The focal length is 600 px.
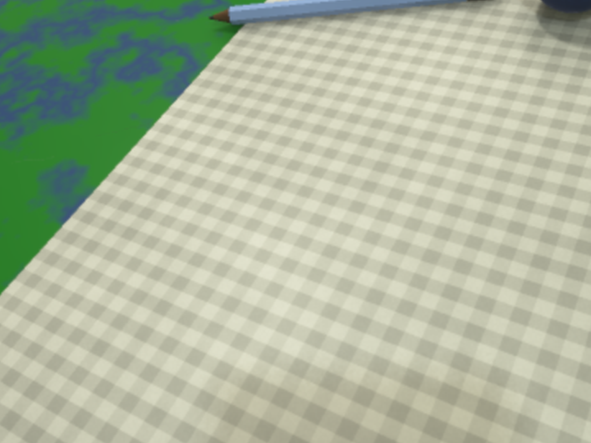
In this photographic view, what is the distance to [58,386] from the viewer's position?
0.602 feet

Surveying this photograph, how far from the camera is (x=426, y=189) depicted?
21.0cm

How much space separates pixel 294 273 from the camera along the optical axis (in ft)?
0.645

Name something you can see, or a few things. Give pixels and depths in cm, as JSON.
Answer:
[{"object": "pencil", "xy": [360, 2], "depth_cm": 28.0}]

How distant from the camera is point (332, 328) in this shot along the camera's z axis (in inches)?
7.13

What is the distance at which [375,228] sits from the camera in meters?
0.203

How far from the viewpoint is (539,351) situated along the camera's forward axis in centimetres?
16.7

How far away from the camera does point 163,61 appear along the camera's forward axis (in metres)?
0.288

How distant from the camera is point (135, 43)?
30.2 cm
